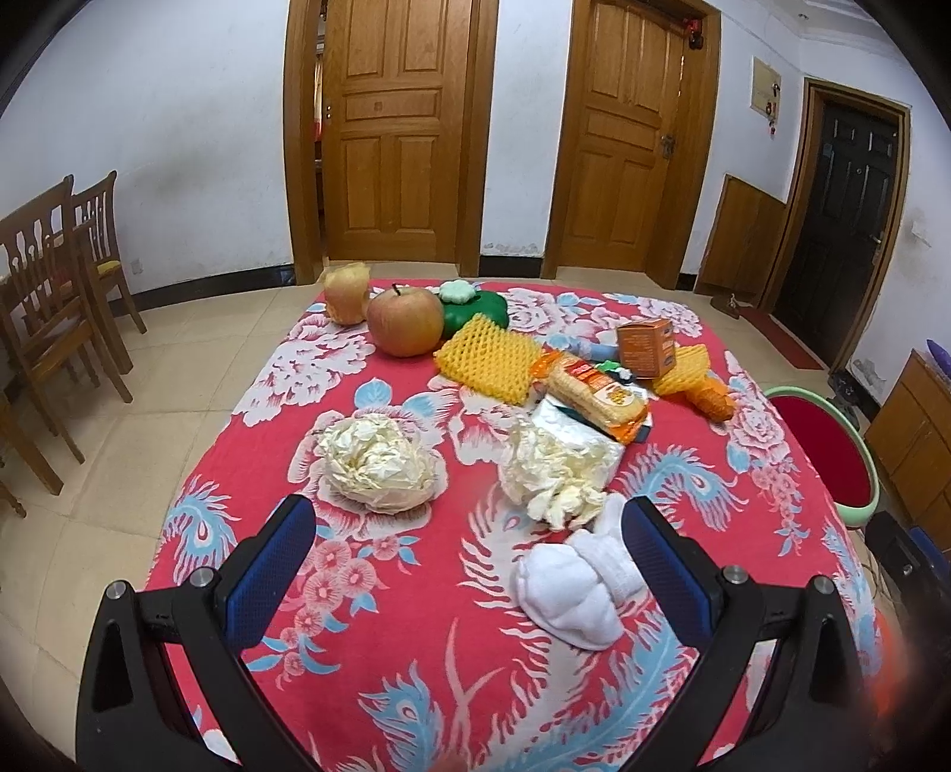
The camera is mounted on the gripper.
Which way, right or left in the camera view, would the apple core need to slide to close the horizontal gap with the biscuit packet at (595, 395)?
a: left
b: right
b
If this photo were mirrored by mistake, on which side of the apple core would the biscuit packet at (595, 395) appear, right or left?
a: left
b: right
a
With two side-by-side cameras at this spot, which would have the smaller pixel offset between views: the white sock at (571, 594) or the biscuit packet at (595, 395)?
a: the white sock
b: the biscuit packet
b
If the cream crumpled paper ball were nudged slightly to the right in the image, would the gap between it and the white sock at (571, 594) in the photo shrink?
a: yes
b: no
a
